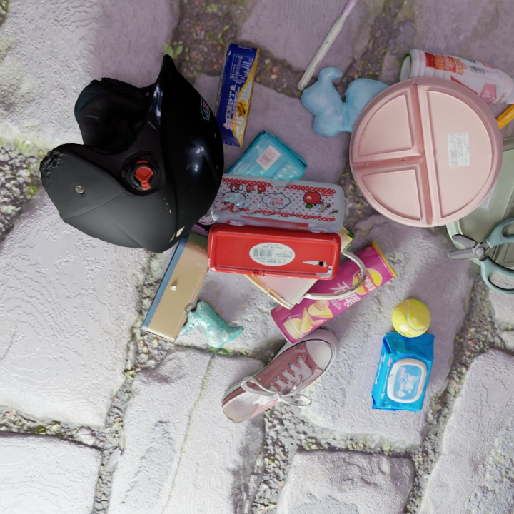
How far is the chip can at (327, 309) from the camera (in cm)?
108.9
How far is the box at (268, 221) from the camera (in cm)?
98.6
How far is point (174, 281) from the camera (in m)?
1.01
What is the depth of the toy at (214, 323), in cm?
110.7
